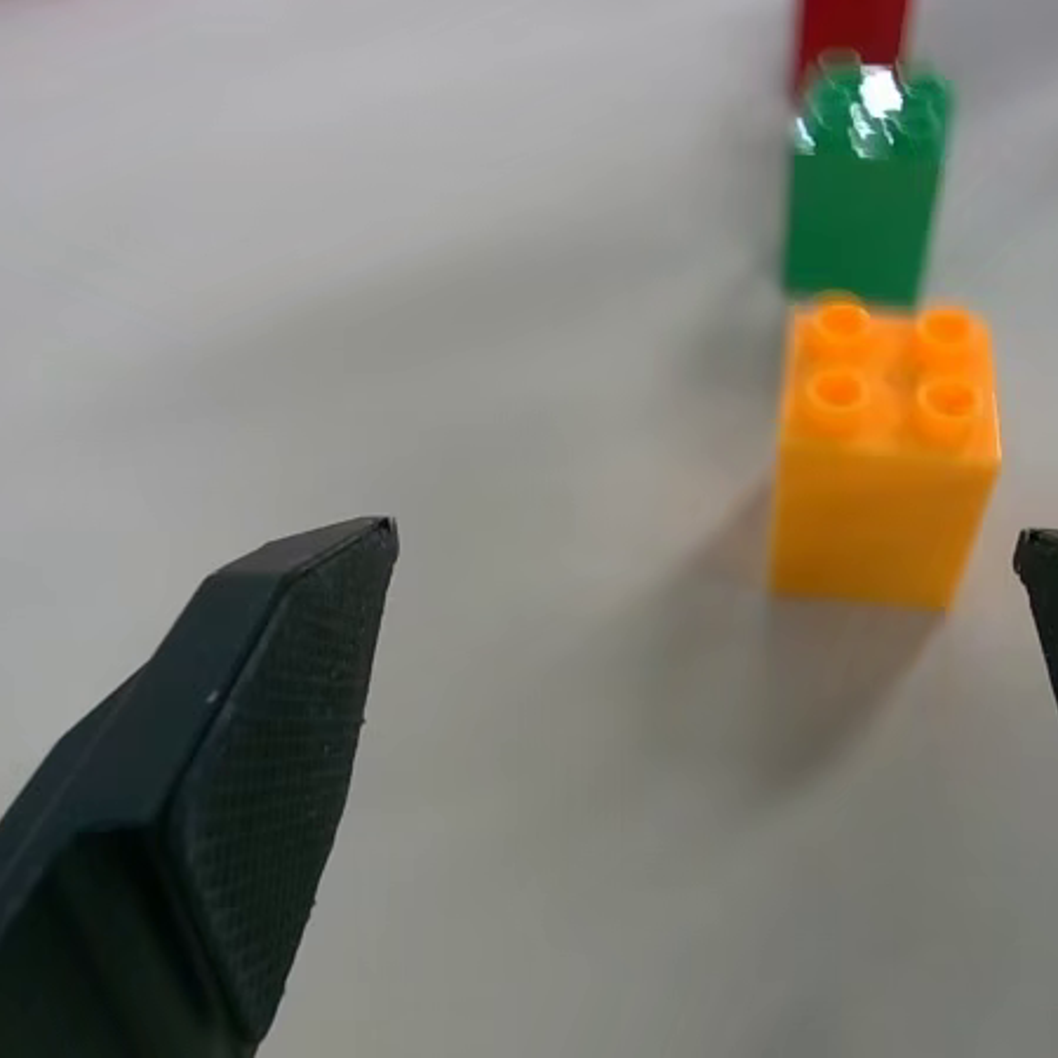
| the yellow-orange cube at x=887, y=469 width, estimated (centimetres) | 3.1 |
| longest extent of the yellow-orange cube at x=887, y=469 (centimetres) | 4.8 |
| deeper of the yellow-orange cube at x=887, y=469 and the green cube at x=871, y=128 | green cube |
